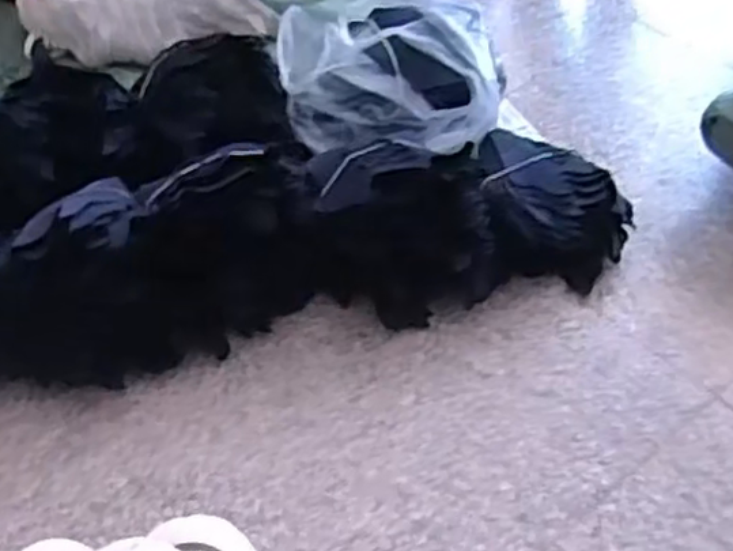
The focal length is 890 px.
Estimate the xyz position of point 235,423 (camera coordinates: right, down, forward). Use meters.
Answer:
(-0.163, 0.186, 1.107)

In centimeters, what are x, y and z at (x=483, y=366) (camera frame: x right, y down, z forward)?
(15.3, 11.9, 116.0)

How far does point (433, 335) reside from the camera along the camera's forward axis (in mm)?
1195

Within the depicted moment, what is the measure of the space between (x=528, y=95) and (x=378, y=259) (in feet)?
1.967

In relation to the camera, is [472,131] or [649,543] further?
[472,131]

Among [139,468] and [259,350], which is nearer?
[139,468]

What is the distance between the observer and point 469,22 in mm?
1352

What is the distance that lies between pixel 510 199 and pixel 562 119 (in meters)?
0.366

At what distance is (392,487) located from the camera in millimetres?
1040

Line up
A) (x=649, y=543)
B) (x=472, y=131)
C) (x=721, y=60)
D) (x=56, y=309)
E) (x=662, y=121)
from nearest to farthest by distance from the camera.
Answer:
1. (x=649, y=543)
2. (x=56, y=309)
3. (x=472, y=131)
4. (x=662, y=121)
5. (x=721, y=60)

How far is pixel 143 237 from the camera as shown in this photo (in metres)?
1.054

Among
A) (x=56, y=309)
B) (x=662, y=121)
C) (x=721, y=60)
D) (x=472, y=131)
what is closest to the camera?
(x=56, y=309)

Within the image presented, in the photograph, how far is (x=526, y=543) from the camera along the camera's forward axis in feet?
3.261

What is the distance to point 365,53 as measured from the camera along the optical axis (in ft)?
4.405

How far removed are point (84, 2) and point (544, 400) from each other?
1067 millimetres

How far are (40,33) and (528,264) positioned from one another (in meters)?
0.996

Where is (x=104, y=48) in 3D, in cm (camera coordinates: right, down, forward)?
(-47.7, -41.3, 161.6)

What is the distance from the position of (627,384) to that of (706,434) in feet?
0.362

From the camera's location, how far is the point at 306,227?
3.595ft

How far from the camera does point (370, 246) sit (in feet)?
3.717

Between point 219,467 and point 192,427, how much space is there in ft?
0.222

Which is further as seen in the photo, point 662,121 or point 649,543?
point 662,121

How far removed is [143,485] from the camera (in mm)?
1051
